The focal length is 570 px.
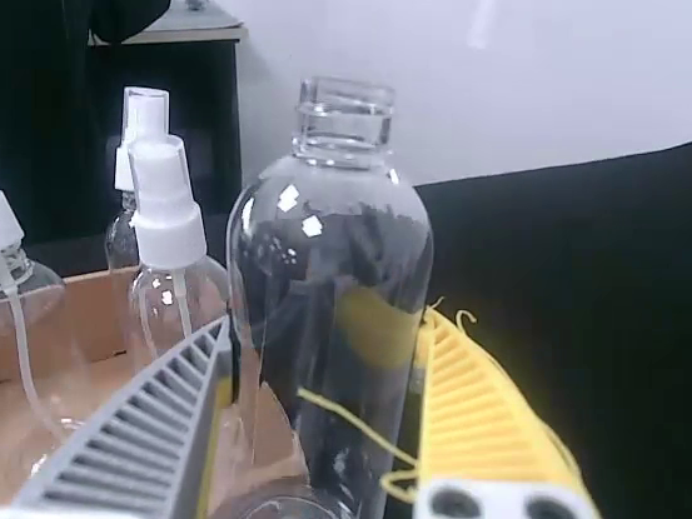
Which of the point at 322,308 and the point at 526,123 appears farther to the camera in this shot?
the point at 526,123

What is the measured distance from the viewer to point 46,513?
0.072m

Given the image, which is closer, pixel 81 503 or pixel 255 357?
pixel 81 503

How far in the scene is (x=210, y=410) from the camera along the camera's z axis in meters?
0.103

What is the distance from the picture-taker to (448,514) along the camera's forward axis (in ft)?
0.259

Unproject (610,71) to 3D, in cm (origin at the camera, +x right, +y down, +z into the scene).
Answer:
(38.6, -27.5, 84.9)

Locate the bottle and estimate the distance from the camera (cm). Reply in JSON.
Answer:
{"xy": [332, 260], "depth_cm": 10.6}

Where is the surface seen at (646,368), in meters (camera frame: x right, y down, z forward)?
(0.175, 0.063, 0.346)

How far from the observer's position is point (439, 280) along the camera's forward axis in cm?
42.4

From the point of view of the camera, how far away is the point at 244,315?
4.54 inches

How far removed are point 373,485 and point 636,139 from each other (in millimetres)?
865

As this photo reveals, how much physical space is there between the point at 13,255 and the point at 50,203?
452 millimetres

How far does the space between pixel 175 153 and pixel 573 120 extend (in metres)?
0.852

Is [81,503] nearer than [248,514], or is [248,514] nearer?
[81,503]

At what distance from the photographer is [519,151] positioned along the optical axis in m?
1.033

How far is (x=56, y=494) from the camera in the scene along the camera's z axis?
0.078 m

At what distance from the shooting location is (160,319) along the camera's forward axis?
0.218m

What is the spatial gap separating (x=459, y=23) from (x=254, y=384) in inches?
42.72
